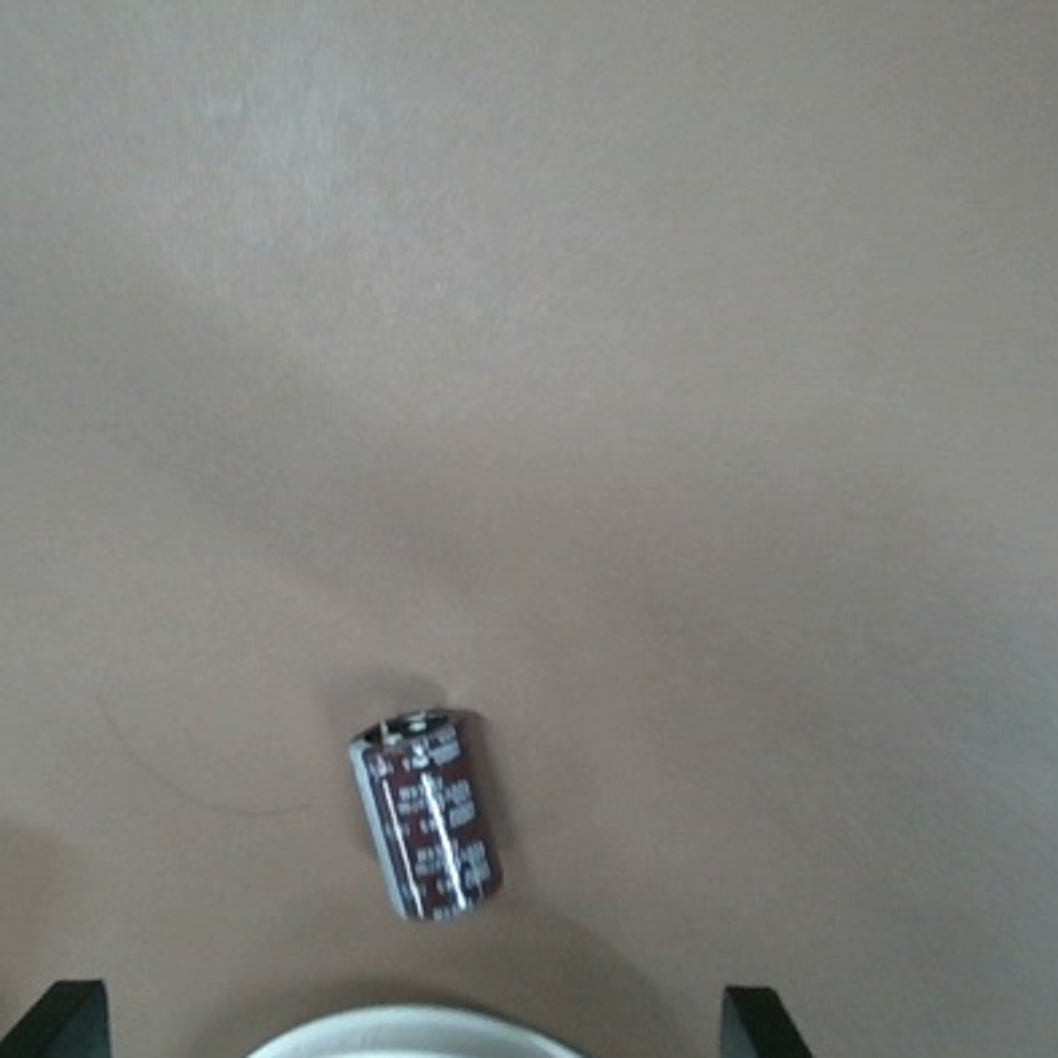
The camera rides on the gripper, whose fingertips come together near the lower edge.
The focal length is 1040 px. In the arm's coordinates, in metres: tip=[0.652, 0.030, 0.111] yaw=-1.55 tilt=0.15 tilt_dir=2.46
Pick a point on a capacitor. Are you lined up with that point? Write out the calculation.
Capacitor: at (421, 796)
Spot straight below the gripper: (473, 826)
Error right in the picture ≈ -0.012 m
Error up in the picture ≈ 0.009 m
Picture right, in the arm's axes = (cos(yaw), sin(yaw)) = (cos(-1.55), sin(-1.55)) = (0.021, -1.000)
Picture up, in the arm's axes = (-sin(yaw), cos(yaw)) = (1.000, 0.021)
Move = error right × picture right + error up × picture up = -0.012 × (0.021, -1.000) + 0.009 × (1.000, 0.021) = (0.009, 0.012) m
Goal = tip + move = (0.652, 0.030) + (0.009, 0.012) = (0.661, 0.042) m
Length of the move = √(0.009² + 0.012²) = 0.015 m
Lined up (within 0.02 m)? 0.015 < 0.02, so yes
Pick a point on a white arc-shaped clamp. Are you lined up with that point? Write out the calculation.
White arc-shaped clamp: at (456, 1051)
Spot straight below the gripper: (473, 826)
Error right in the picture ≈ -0.006 m
Error up in the picture ≈ -0.068 m
Picture right, in the arm's axes = (cos(yaw), sin(yaw)) = (cos(-1.55), sin(-1.55)) = (0.021, -1.000)
Picture up, in the arm's axes = (-sin(yaw), cos(yaw)) = (1.000, 0.021)
Move = error right × picture right + error up × picture up = -0.006 × (0.021, -1.000) + (-0.068) × (1.000, 0.021) = (-0.068, 0.005) m
Goal = tip + move = (0.652, 0.030) + (-0.068, 0.005) = (0.584, 0.035) m
Length of the move = √((-0.068)² + 0.005²) = 0.068 m
Lined up (within 0.02 m)? 0.068 ≥ 0.02, so no
